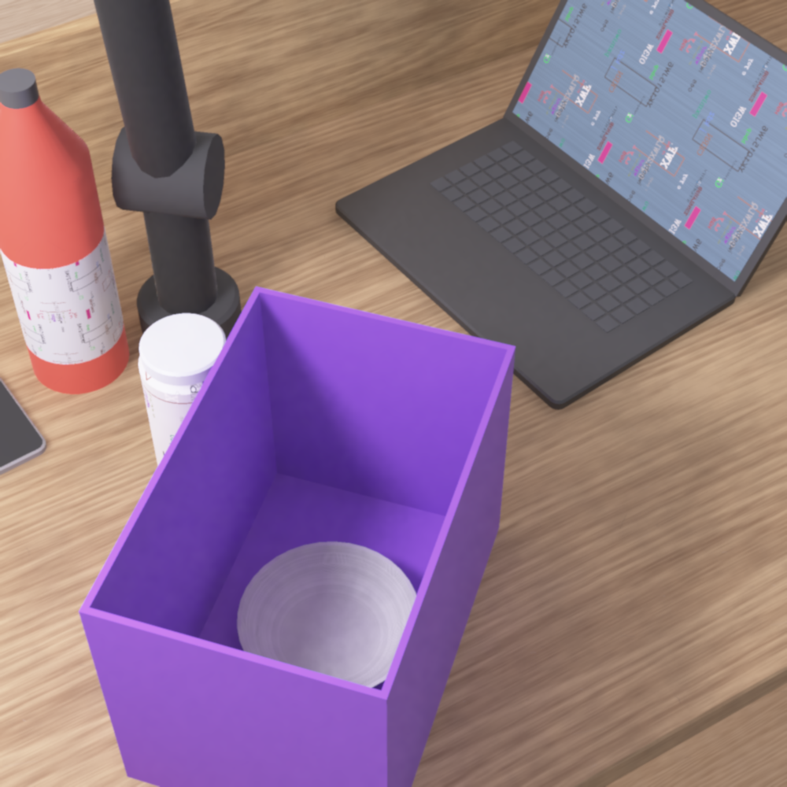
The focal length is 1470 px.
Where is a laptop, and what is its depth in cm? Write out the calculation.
Position in the image: (600, 193)
Edge pixels: (456, 322), (769, 41)
Apparent size = √((769 − 456)² + (322 − 41)²) = 421 px
Physical size ≈ 38.5 cm
Distance from the camera = focal length × physical size ÷ apparent size = 1470 × 38.5 ÷ 421 = 134.4 cm
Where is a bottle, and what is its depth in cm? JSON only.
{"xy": [56, 245], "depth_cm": 118.6}
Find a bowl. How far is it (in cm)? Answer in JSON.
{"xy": [327, 611], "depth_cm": 115.9}
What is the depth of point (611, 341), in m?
1.345
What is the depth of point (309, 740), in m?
0.938
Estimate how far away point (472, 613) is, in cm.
116.6
